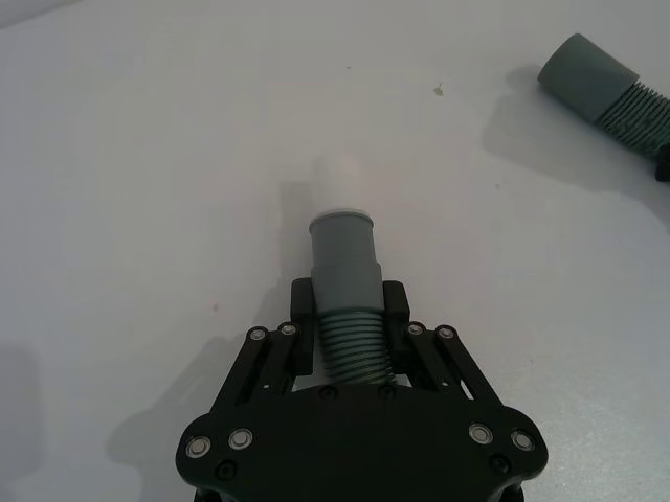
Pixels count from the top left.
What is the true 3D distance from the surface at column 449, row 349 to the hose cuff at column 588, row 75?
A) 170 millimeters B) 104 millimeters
A
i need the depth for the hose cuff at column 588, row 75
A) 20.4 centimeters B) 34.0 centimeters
A
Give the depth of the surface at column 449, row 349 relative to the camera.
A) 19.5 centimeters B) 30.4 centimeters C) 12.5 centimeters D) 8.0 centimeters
C
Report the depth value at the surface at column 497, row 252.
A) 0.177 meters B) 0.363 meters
A
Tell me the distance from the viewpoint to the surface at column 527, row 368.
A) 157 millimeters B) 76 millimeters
A
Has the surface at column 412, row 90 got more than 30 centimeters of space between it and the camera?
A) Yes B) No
B
